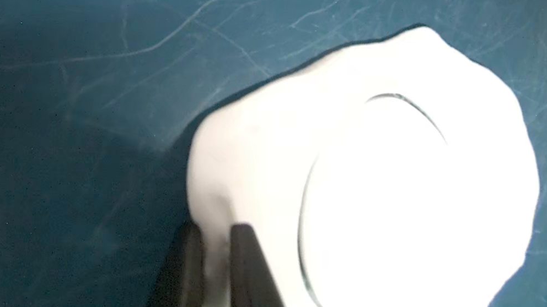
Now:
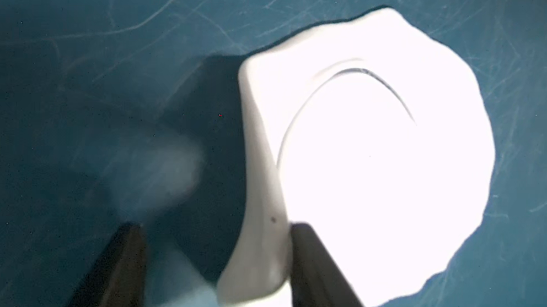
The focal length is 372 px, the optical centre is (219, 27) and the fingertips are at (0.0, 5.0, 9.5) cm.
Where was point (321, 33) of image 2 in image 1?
[350, 54]
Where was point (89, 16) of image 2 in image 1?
[100, 36]
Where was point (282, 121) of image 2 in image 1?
[308, 153]
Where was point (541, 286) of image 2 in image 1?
out of view
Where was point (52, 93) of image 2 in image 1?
[59, 122]
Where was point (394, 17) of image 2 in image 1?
[431, 37]
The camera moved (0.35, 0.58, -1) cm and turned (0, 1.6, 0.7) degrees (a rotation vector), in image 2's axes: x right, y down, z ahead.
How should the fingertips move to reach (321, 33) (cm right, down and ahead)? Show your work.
Match in image 1: (350, 54)
Lens distortion: small
Corrected for the turn = (350, 54) rotated by (0, -1.6, -0.7) degrees = (339, 52)
Shift in y = 52 - 33 = 19 px
Pixels from centre = 52 - 27 = 25 px
Depth = (focal length × move down - pixels from centre × move ahead) / shift = (372 × 0.58 - 25 × (-1)) / 19 = (215.76 - (-25)) / 19 = 240.76 / 19 = 12.7 cm
Right of the camera = (x - centre x) × depth / focal length = (321 - 219) × 12.7 / 372 = 3.5 cm
Down from the camera = (y - centre y) × depth / focal length = (33 - 27) × 12.7 / 372 = 0.2 cm
Offset = (right, down, depth) - fingertips = (3.5, 0.2, 12.7) - (0.0, 5.0, 9.5) = (3.5, -4.8, 3.2) cm
Would the fingertips close on that exact spot? no
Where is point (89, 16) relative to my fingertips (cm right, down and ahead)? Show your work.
Match in image 1: (100, 36)
Lens distortion: small
Corrected for the turn = (100, 36) rotated by (0, -1.6, -0.7) degrees = (89, 38)
Shift in y = 38 - 16 = 22 px
Pixels from centre = 38 - 27 = 11 px
Depth = (focal length × move down - pixels from centre × move ahead) / shift = (372 × 0.58 - 11 × (-1)) / 22 = (215.76 - (-11)) / 22 = 226.76 / 22 = 10.3 cm
Right of the camera = (x - centre x) × depth / focal length = (89 - 219) × 10.3 / 372 = -3.6 cm
Down from the camera = (y - centre y) × depth / focal length = (16 - 27) × 10.3 / 372 = -0.3 cm
Offset = (right, down, depth) - fingertips = (-3.6, -0.3, 10.3) - (0.0, 5.0, 9.5) = (-3.6, -5.3, 0.8) cm
Would the fingertips close on that exact spot? no
